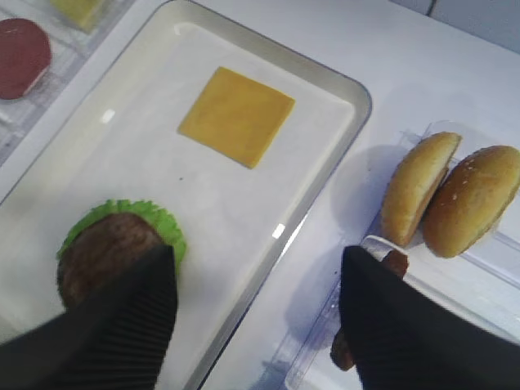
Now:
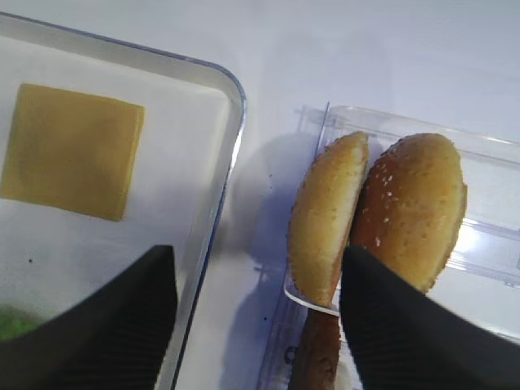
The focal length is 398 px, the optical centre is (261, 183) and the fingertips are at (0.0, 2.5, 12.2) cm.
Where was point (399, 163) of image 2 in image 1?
[480, 153]
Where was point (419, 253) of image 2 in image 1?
[486, 202]
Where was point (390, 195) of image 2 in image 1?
[470, 168]
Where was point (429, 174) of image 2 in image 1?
[502, 157]
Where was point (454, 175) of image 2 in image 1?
[518, 161]
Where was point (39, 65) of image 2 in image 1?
[234, 58]
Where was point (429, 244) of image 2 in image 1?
[493, 197]
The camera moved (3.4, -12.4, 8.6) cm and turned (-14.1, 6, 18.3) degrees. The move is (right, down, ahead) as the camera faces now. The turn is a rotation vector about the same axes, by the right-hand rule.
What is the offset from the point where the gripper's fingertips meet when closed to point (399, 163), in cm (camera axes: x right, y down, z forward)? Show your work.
In image 1: (480, 153)
Lens distortion: small
With the camera's turn undone = (480, 153) rotated by (14.1, -6, -18.3) degrees = (406, -8)
Parallax in y = -8 - 163 = -171 px
Pixels from centre = -8 - 183 = -191 px
Depth = (focal length * move down - pixels from centre * move ahead) / parallax = (398 * (-12.4) - (-191) * 8.6) / (-171) = (-4935.2 - (-1642.6)) / (-171) = -3292.6 / (-171) = 19.3 cm
Right of the camera = (x - centre x) * depth / focal length = (399 - 261) * 19.3 / 398 = 6.7 cm
Down from the camera = (y - centre y) * depth / focal length = (163 - 183) * 19.3 / 398 = -1.0 cm
From the fingertips = (right, down, depth) - fingertips = (6.7, -1.0, 19.3) - (0.0, 2.5, 12.2) = (6.7, -3.5, 7.1) cm
Between the fingers? no
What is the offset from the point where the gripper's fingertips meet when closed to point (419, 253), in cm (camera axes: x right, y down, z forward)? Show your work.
In image 1: (486, 202)
Lens distortion: small
With the camera's turn undone = (486, 202) rotated by (14.1, -6, -18.3) degrees = (421, 41)
Parallax in y = 41 - 253 = -212 px
Pixels from centre = 41 - 183 = -142 px
Depth = (focal length * move down - pixels from centre * move ahead) / parallax = (398 * (-12.4) - (-142) * 8.6) / (-212) = (-4935.2 - (-1221.2)) / (-212) = -3714 / (-212) = 17.5 cm
Right of the camera = (x - centre x) * depth / focal length = (419 - 261) * 17.5 / 398 = 6.9 cm
Down from the camera = (y - centre y) * depth / focal length = (253 - 183) * 17.5 / 398 = 3.1 cm
From the fingertips = (right, down, depth) - fingertips = (6.9, 3.1, 17.5) - (0.0, 2.5, 12.2) = (6.9, 0.6, 5.3) cm
Between the fingers? no
